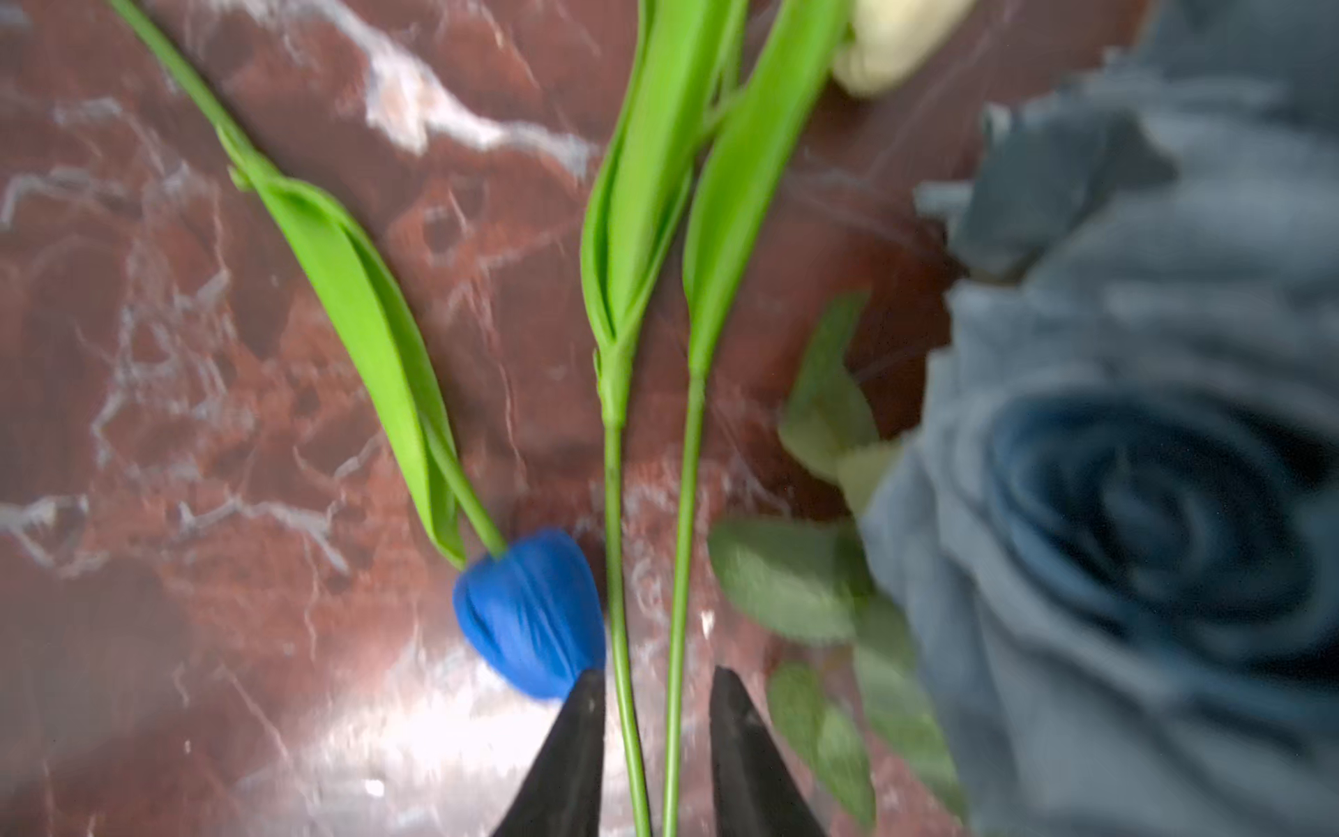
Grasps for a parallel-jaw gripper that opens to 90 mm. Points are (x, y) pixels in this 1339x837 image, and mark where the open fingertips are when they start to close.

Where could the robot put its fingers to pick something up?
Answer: [[350, 437], [467, 341]]

